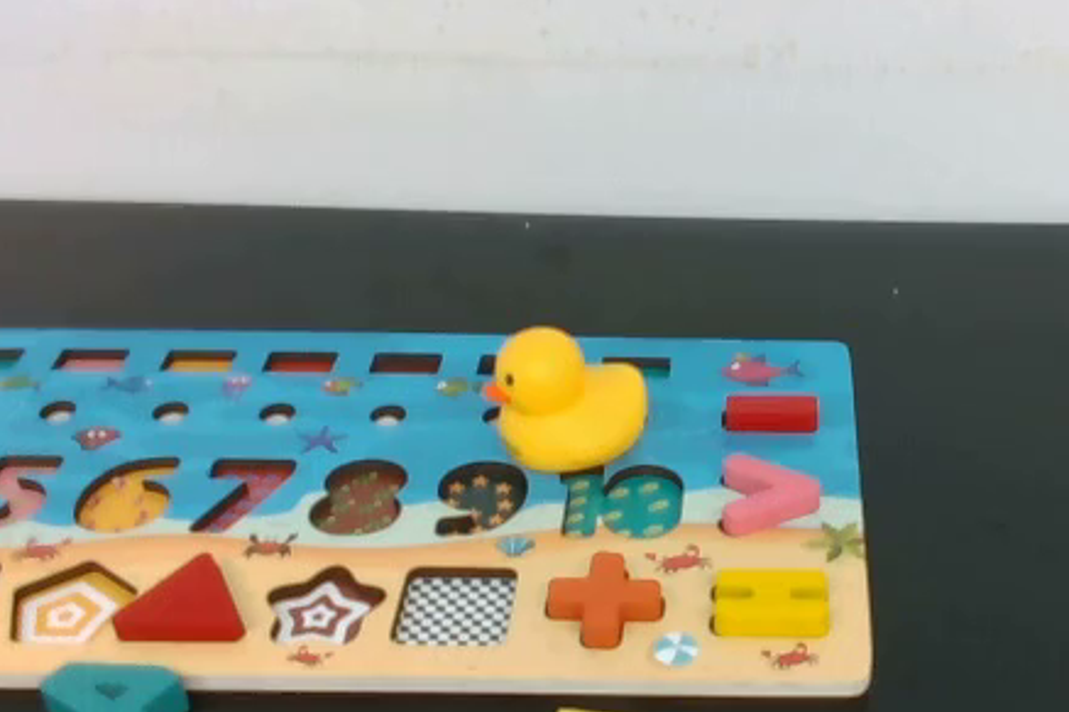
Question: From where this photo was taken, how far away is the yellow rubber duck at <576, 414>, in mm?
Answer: approx. 416mm

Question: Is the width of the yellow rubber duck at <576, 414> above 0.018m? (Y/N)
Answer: Y

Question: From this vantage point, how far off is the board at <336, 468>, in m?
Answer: approx. 0.430m

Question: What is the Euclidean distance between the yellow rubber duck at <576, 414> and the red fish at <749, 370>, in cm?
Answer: approx. 7.5cm

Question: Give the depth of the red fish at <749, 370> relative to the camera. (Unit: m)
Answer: approx. 0.468m

